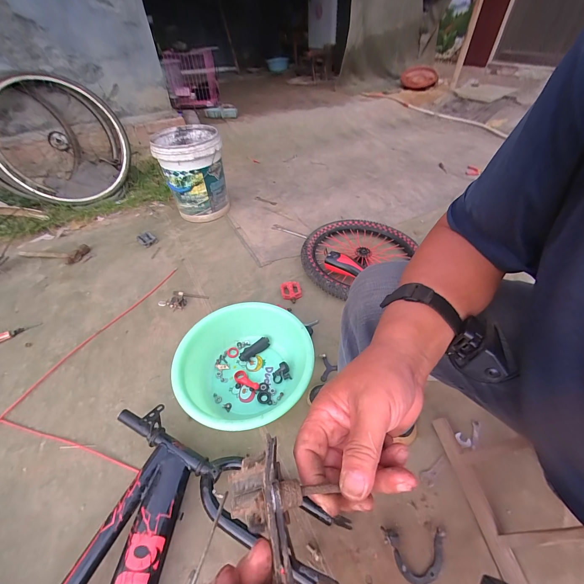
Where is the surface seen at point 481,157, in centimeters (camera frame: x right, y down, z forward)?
(107.9, -76.5, 154.7)

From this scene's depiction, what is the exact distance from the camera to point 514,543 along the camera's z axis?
50.4cm

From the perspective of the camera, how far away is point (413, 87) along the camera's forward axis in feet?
6.93

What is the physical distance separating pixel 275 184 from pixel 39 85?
1.25 metres

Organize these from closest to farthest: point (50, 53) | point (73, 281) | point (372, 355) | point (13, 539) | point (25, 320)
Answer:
point (372, 355)
point (13, 539)
point (25, 320)
point (73, 281)
point (50, 53)

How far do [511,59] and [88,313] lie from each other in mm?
3041

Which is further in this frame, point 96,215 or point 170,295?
point 96,215

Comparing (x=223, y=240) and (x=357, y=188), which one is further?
(x=357, y=188)

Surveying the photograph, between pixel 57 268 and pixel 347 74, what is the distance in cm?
203.3

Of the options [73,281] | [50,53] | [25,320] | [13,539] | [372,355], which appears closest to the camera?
[372,355]

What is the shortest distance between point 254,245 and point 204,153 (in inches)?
17.15

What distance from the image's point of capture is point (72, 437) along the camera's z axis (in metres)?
0.68

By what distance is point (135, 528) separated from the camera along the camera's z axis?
509mm

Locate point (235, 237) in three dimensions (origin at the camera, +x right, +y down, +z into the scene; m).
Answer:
(-0.268, -0.262, 1.294)

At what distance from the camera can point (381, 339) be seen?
0.816 ft

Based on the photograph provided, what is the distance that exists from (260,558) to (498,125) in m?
2.47

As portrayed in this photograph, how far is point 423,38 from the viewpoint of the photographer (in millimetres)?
2047

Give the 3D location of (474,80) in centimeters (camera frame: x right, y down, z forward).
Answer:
(132.8, -153.3, 196.9)

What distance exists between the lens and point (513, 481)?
61.0cm

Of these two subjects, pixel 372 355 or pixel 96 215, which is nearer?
pixel 372 355

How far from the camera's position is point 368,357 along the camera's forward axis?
23.3 centimetres

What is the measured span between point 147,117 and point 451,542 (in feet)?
7.63

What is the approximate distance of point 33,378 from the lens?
0.79 m
